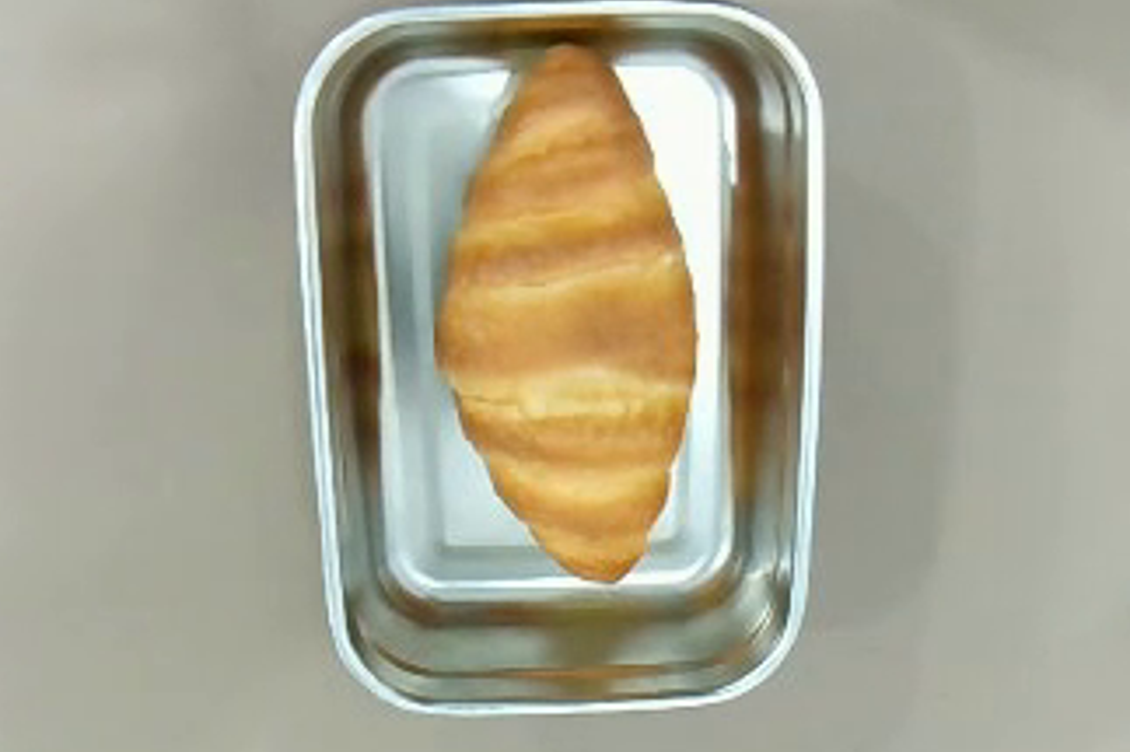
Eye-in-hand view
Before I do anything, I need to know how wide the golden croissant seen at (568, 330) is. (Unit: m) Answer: 0.066 meters
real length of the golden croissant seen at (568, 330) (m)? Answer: 0.123 meters
